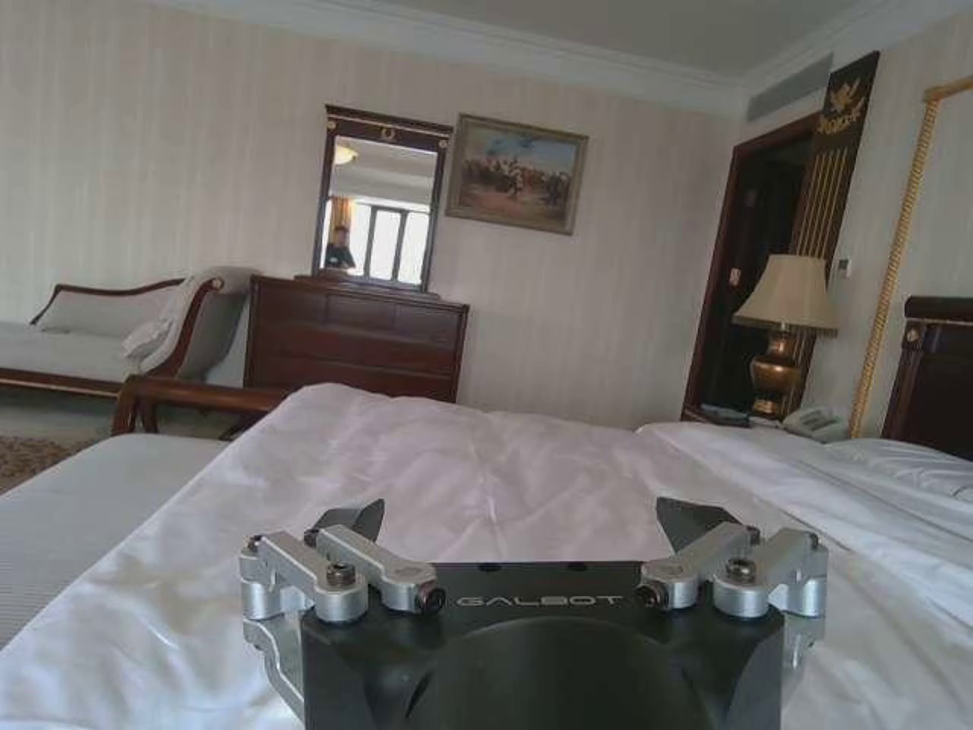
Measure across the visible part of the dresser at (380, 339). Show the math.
Physical span ~ 115.9 cm
Opposite edges: (249, 330), (463, 346)
Apparent span = sqrt((463 - 249)**2 + (346 - 330)**2) = 215 px
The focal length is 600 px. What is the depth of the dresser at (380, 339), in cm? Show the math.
Distance = focal length * physical span / apparent span = 600 * 115.9 / 215 = 323.4 cm
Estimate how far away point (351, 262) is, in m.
3.63
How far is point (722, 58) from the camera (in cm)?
348.0
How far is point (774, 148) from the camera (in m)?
3.41
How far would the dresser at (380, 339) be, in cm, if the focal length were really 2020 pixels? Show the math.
Distance = focal length * physical span / apparent span = 2020 * 115.9 / 215 = 1088.9 cm
